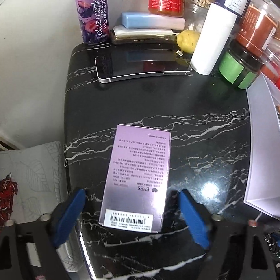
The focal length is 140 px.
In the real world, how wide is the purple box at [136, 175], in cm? approximately 5.0 cm
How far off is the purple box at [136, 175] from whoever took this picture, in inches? approximately 4.3 in
